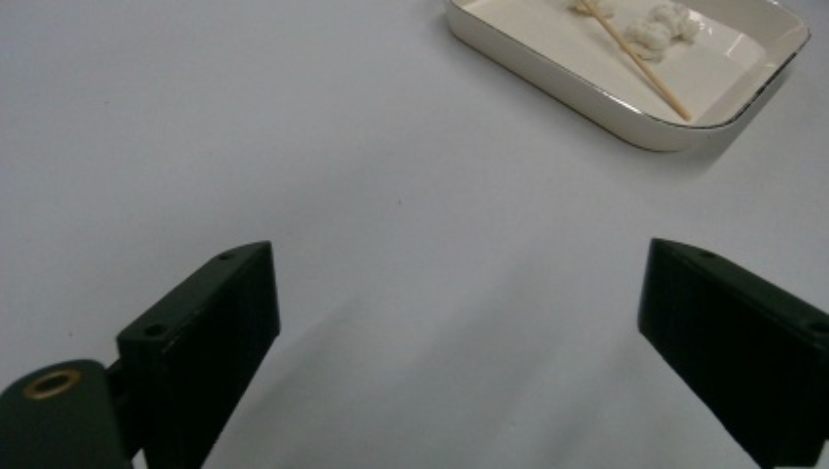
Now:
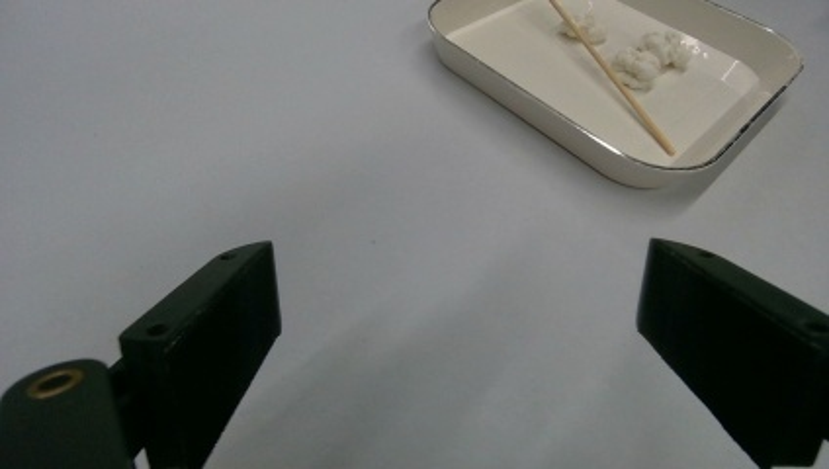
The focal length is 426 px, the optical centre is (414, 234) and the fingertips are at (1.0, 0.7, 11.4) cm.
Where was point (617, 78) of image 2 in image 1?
[630, 48]
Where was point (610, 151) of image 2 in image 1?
[632, 111]
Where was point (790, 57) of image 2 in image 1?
[797, 29]
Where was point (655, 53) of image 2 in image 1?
[666, 24]
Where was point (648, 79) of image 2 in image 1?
[660, 48]
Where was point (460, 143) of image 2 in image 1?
[479, 111]
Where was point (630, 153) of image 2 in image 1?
[651, 113]
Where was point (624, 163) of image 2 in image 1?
[646, 123]
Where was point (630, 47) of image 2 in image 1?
[640, 19]
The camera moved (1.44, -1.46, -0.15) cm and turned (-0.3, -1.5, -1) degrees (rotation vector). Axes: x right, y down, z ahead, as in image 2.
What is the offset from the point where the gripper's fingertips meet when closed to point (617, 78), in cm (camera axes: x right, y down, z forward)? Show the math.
Same point in image 1: (630, 48)
Lens distortion: small
Corrected for the turn = (630, 48) rotated by (0.3, 1.5, 1) degrees = (648, 47)
Shift in x = 648 - 617 = 31 px
Pixels from centre = 648 - 414 = 234 px
Depth = (focal length * move right - pixels from centre * move ahead) / shift = (426 * 1.44 - 234 * (-0.15)) / 31 = (613.44 - (-35.1)) / 31 = 648.54 / 31 = 20.9 cm
Right of the camera ≈ 10.0 cm
Down from the camera ≈ -7.8 cm
Offset = (right, down, depth) - fingertips = (10.0, -7.8, 20.9) - (1.0, 0.7, 11.4) = (9.0, -8.5, 9.5) cm
Would closing now pinch that exact spot? no
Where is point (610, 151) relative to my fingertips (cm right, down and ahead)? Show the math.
Same point in image 1: (632, 111)
Lens distortion: small
Corrected for the turn = (632, 111) rotated by (0.3, 1.5, 1) degrees = (649, 111)
Shift in y = 111 - 151 = -40 px
Pixels from centre = 111 - 234 = -123 px
Depth = (focal length * move down - pixels from centre * move ahead) / shift = (426 * (-1.46) - (-123) * (-0.15)) / (-40) = (-621.96 - 18.45) / (-40) = -640.41 / (-40) = 16.0 cm
Right of the camera = (x - centre x) * depth / focal length = (610 - 414) * 16.0 / 426 = 7.4 cm
Down from the camera = (y - centre y) * depth / focal length = (151 - 234) * 16.0 / 426 = -3.1 cm
Offset = (right, down, depth) - fingertips = (7.4, -3.1, 16.0) - (1.0, 0.7, 11.4) = (6.4, -3.8, 4.6) cm
Would closing now pinch that exact spot? no
